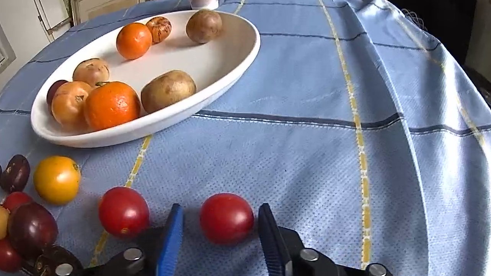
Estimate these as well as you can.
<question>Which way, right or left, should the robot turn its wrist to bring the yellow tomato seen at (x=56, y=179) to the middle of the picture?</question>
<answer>left</answer>
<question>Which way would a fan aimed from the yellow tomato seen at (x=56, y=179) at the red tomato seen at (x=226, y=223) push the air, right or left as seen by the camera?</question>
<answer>right</answer>
